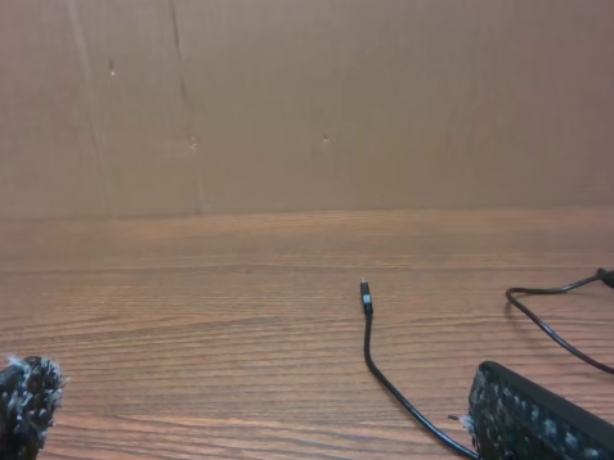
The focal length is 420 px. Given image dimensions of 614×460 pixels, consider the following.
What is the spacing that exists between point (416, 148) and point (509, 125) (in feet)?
0.399

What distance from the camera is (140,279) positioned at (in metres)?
0.476

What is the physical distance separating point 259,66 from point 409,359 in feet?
1.335

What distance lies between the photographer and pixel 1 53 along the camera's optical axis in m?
0.542

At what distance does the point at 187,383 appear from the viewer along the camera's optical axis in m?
0.333

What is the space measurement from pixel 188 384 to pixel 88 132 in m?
0.438

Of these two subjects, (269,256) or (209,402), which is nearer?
(209,402)

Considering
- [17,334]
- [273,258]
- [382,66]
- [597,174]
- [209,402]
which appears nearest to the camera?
[209,402]

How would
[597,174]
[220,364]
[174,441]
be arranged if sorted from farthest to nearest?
[597,174]
[220,364]
[174,441]

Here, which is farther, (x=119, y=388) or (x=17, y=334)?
(x=17, y=334)

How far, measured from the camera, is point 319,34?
0.532m

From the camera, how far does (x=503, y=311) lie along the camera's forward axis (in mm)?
409

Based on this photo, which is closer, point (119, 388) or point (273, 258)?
point (119, 388)

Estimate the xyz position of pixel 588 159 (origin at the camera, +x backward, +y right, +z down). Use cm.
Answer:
(-60.1, 38.2, -9.6)

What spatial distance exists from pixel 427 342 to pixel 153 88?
474 mm

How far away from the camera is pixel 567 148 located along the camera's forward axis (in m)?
0.594

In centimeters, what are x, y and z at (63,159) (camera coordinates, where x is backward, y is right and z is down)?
(-60.8, -37.4, -10.8)

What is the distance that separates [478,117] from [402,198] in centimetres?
14.6

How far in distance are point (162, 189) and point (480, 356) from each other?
0.483 metres

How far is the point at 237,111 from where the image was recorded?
0.575 m

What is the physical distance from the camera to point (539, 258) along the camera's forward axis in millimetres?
492

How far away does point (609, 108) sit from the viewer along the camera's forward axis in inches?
22.48

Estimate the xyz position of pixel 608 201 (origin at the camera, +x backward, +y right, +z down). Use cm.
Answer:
(-62.5, 42.3, -4.1)
